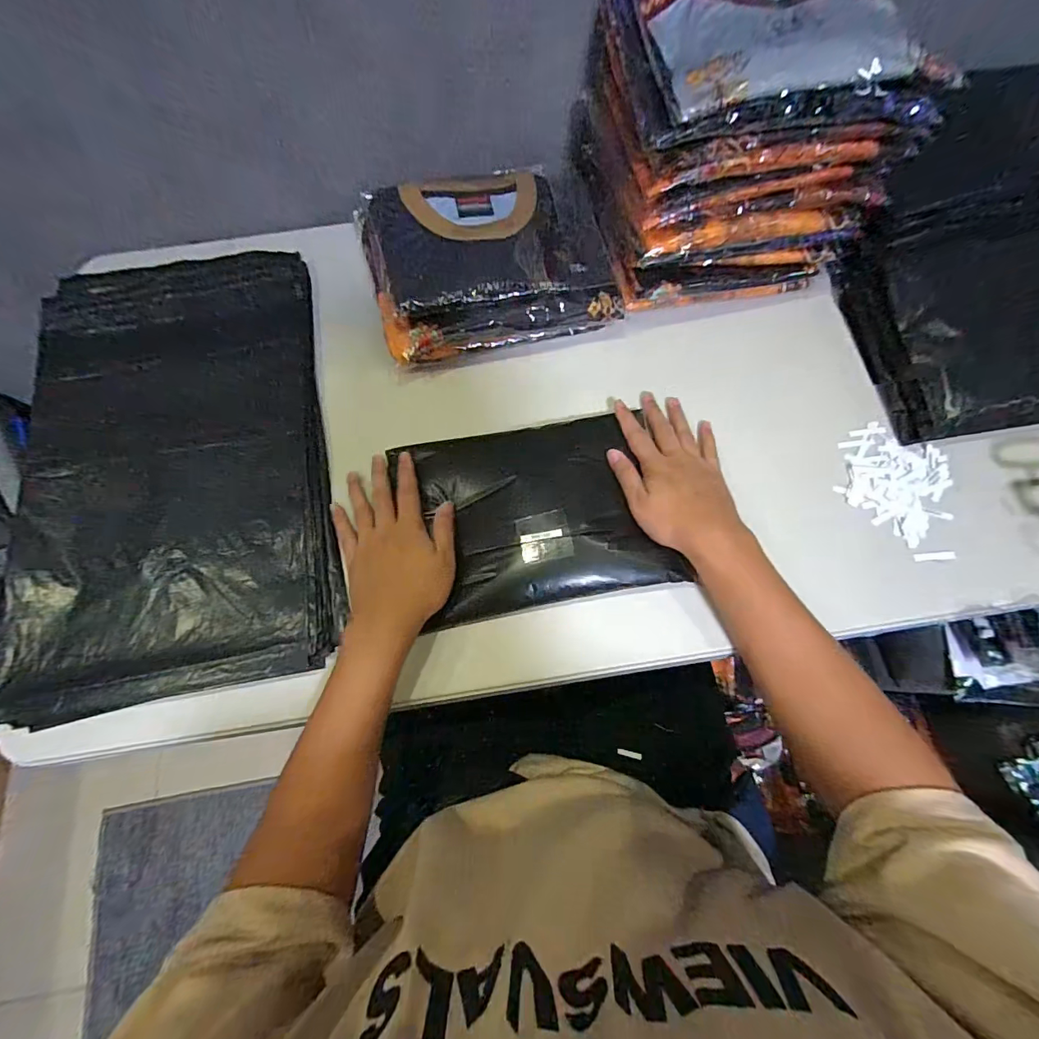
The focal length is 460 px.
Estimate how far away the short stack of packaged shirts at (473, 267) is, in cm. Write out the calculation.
Edge pixels: (372, 282), (600, 237)
Actual span ~ 26.3 cm
Span in pixels = sqrt((600 - 372)**2 + (282 - 237)**2) = 232 px
Depth = focal length * actual span / span in pixels = 460 * 26.3 / 232 = 52.1 cm
